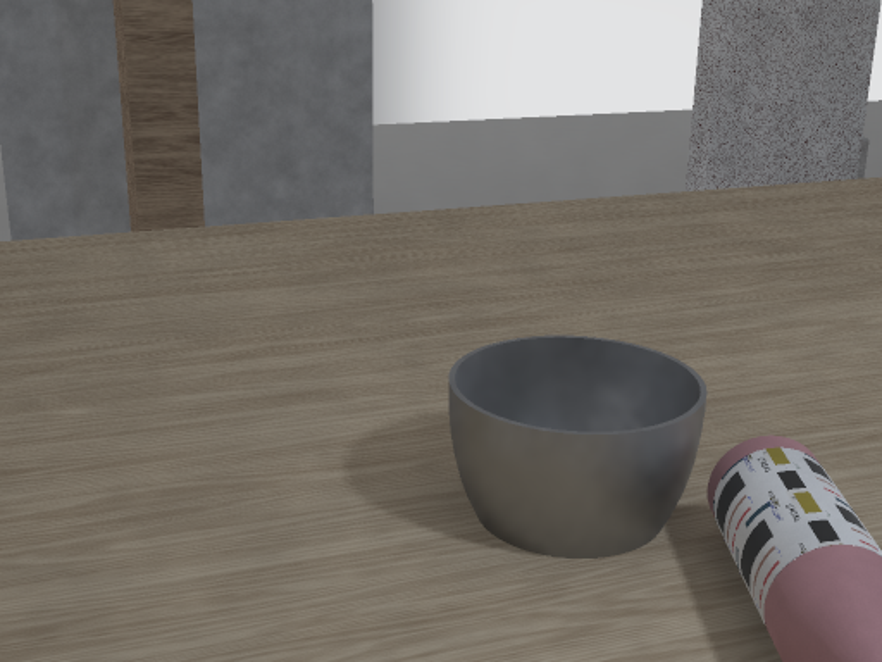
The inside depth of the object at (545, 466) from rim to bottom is 7.9 cm.
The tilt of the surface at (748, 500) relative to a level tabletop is 52 degrees.
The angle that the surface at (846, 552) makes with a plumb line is 90 degrees.
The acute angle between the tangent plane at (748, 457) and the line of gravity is 59 degrees.
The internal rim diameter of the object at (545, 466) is 13.7 cm.
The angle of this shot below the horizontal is 20 degrees.
